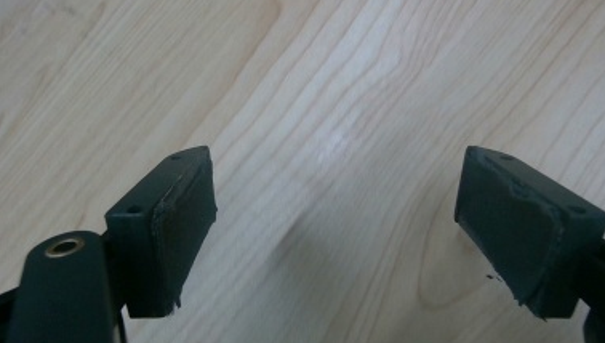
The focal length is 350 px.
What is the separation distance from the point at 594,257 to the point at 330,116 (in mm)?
91

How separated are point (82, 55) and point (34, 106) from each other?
0.036m

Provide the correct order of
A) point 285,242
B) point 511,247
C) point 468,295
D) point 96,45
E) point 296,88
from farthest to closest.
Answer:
point 96,45, point 296,88, point 285,242, point 468,295, point 511,247

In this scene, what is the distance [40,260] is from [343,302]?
0.080 metres

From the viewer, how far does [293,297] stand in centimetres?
11.4

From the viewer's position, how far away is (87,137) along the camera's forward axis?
166mm

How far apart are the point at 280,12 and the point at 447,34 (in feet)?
0.241

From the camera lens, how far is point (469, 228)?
10.2 cm

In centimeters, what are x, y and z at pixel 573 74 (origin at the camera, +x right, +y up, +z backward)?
(9.0, 3.2, -11.2)

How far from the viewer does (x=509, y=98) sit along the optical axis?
11.6 centimetres

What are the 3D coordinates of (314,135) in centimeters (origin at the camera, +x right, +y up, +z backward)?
(0.5, 1.4, -13.2)

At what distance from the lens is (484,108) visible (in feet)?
0.385

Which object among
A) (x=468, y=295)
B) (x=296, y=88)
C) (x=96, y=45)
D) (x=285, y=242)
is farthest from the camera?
(x=96, y=45)

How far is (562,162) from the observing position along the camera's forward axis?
105 mm

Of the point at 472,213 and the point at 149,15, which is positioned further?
the point at 149,15

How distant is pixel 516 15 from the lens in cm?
12.5

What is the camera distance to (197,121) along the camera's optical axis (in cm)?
15.1

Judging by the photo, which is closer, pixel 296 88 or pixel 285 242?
pixel 285 242

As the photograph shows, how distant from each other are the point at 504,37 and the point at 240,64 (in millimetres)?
105

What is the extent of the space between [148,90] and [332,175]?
0.101m

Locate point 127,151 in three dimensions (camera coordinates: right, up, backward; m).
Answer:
(-0.078, 0.009, -0.156)

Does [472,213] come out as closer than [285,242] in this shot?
Yes

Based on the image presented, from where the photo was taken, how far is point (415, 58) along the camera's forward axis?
0.430 ft
